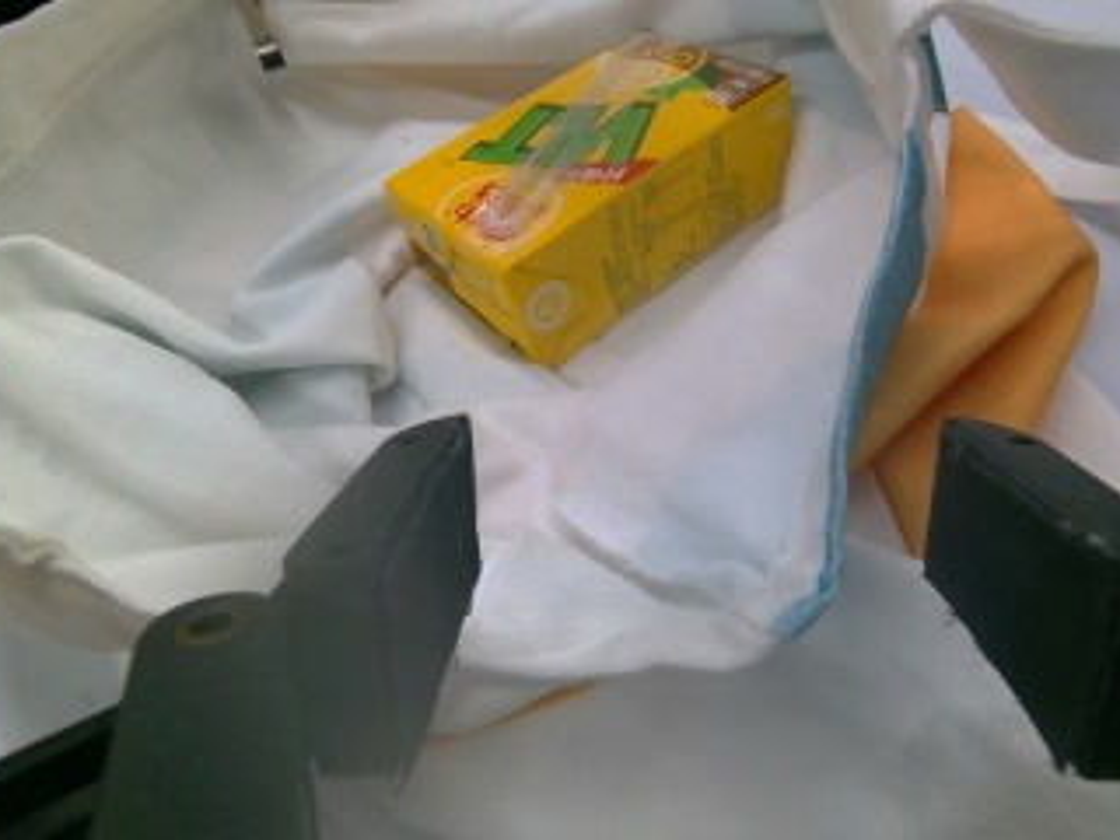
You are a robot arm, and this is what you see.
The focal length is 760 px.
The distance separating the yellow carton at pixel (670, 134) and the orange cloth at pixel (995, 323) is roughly 10.0 centimeters.
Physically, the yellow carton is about 11.2 centimeters in length.
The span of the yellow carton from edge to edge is 7.4 centimeters.
